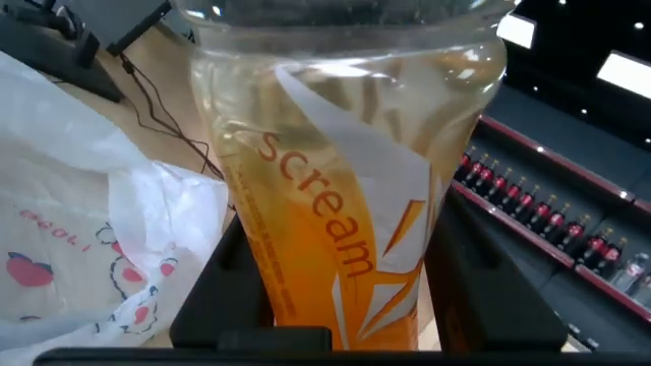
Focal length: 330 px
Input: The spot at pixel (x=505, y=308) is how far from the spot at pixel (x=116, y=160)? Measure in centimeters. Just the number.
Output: 41.0
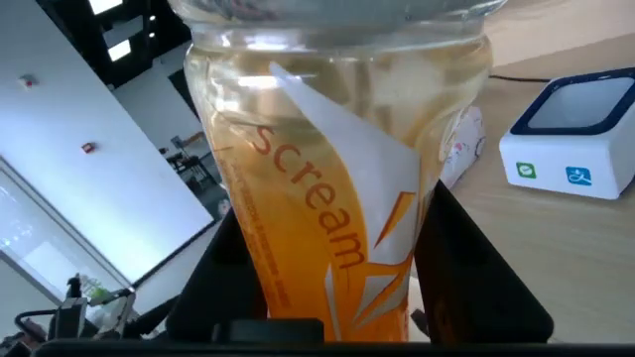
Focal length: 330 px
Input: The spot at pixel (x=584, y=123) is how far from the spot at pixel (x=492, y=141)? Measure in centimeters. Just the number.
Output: 16.0
